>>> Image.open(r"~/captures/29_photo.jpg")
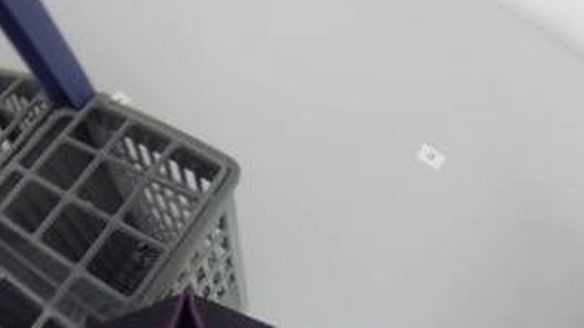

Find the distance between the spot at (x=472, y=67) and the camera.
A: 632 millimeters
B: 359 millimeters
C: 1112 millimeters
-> B
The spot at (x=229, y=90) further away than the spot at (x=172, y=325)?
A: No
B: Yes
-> B
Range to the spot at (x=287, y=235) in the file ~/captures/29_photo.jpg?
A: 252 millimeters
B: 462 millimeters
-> A
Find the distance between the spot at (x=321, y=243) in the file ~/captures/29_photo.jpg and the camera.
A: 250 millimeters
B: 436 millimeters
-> A
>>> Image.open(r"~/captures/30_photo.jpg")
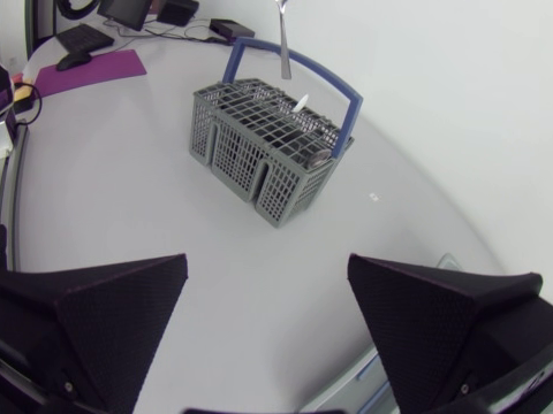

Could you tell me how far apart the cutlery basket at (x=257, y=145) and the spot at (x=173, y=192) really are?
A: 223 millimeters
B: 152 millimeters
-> B
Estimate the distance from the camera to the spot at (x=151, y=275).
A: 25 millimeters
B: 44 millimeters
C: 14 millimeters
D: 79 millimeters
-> D
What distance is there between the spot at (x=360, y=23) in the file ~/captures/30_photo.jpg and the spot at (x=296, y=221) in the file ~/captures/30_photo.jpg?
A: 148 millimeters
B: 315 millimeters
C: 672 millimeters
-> C
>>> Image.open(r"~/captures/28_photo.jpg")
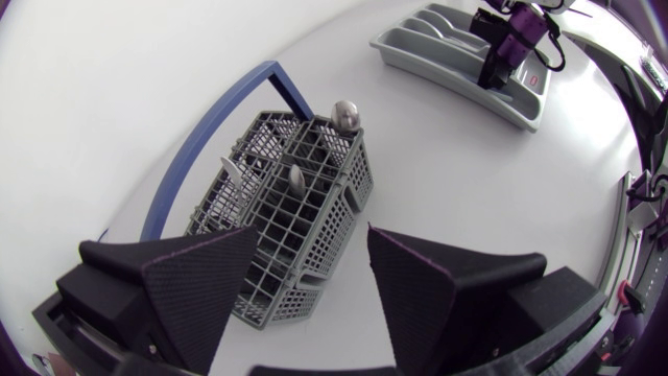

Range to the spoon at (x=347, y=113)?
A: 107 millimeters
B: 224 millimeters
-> B
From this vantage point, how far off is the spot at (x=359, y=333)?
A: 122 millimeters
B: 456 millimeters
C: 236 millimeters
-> C
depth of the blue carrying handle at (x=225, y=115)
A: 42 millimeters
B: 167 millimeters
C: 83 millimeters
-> B
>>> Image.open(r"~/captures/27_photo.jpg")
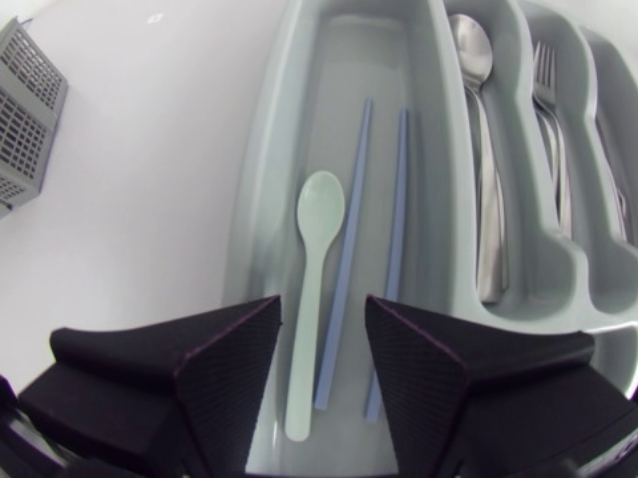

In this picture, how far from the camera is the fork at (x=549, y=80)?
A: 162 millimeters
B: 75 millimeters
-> A
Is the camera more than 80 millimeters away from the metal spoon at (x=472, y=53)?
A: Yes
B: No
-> A
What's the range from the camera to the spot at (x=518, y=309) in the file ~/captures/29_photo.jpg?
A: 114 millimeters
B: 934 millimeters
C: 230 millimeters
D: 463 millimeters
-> C
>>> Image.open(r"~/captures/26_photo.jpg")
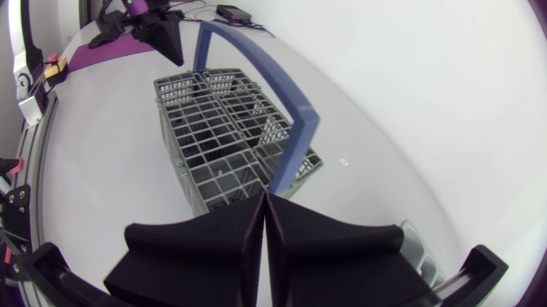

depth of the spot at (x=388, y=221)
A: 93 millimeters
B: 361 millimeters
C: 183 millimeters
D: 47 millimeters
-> B
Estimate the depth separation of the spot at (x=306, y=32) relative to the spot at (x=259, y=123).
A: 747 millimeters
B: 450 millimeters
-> B
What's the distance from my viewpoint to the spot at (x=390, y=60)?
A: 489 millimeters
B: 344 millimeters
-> A
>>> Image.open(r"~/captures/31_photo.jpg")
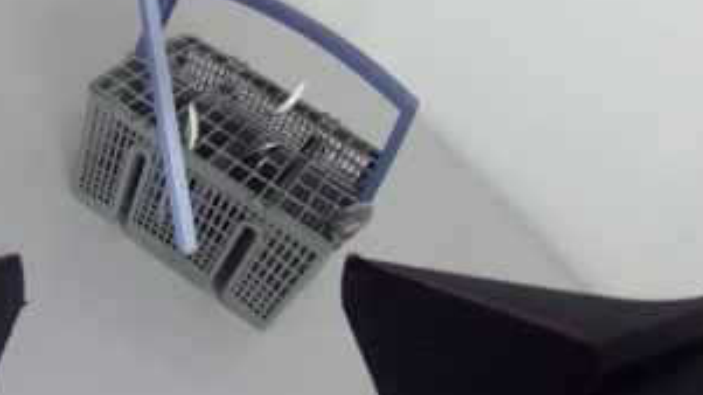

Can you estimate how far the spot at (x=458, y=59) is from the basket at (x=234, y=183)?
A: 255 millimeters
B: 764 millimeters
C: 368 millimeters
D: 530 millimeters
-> D
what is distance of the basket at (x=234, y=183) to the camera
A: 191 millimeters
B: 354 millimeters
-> B
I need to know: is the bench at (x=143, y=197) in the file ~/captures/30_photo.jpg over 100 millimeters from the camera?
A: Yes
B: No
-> A
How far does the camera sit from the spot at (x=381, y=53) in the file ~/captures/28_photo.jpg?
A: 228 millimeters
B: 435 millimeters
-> B
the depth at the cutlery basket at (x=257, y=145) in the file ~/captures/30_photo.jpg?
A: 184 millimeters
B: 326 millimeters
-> B
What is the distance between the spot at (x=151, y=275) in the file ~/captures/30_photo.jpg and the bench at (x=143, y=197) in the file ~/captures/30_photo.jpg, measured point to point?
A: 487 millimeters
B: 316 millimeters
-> B
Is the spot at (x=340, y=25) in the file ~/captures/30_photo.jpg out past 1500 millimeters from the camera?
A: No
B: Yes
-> A
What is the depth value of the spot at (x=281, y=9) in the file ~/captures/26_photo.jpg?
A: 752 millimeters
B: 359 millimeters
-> A
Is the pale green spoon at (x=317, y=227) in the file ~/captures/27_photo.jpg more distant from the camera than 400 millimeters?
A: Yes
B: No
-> B
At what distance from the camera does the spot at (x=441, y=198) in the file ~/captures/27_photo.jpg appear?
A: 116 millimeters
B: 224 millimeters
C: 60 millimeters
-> A
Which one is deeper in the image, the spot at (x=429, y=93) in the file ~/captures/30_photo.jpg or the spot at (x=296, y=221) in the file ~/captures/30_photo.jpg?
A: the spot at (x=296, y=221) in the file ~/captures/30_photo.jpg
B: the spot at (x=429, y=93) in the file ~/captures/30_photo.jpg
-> B
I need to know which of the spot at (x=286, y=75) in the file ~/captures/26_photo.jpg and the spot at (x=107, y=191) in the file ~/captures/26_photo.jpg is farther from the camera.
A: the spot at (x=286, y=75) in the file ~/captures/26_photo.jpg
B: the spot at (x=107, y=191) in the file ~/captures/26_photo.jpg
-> B
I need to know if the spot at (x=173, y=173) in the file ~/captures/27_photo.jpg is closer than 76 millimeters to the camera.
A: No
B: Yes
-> A
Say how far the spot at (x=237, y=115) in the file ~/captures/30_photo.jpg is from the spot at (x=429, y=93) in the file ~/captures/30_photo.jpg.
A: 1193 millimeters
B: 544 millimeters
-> B
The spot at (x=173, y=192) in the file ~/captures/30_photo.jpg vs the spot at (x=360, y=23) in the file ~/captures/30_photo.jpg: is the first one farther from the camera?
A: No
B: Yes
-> A
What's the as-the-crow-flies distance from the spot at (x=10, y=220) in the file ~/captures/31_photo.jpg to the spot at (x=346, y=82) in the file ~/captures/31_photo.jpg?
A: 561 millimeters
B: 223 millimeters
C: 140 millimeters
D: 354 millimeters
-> A
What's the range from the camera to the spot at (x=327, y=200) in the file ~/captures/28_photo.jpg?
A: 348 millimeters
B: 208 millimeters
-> B
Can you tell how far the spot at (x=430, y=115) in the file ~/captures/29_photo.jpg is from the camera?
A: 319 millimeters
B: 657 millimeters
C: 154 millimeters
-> A
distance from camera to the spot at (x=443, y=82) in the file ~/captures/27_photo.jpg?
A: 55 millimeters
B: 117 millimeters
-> B
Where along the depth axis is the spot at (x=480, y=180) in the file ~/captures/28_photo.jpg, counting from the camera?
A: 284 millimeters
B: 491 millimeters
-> A
